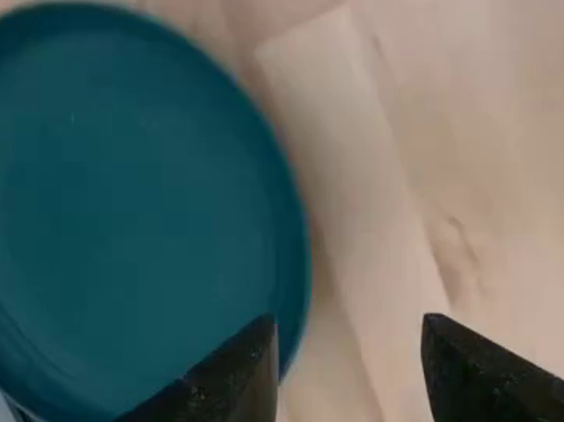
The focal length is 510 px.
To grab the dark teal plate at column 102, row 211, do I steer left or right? left
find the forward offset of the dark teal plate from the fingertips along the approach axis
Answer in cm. 12.7
